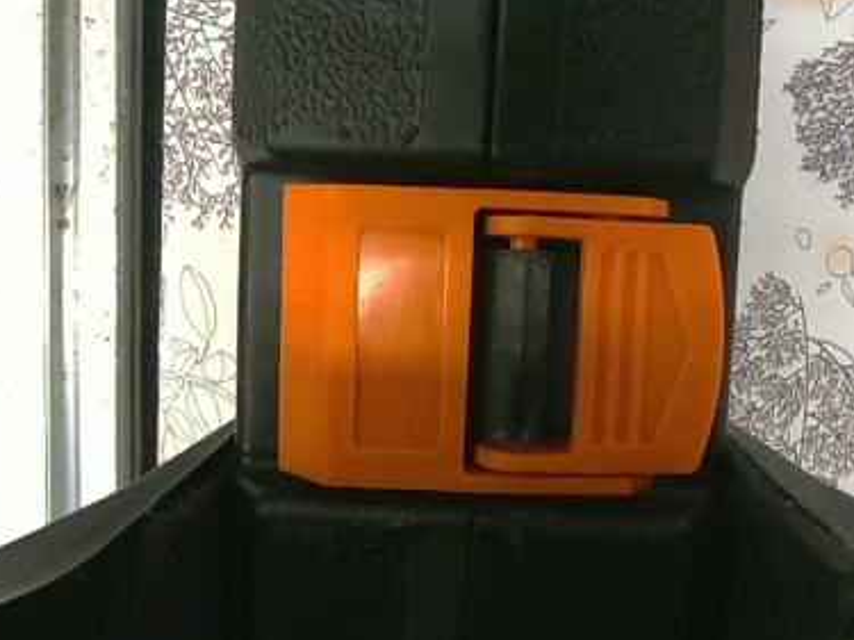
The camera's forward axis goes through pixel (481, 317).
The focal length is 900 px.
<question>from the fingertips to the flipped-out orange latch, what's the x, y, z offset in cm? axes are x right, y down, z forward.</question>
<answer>(-1.1, -2.5, -4.5)</answer>
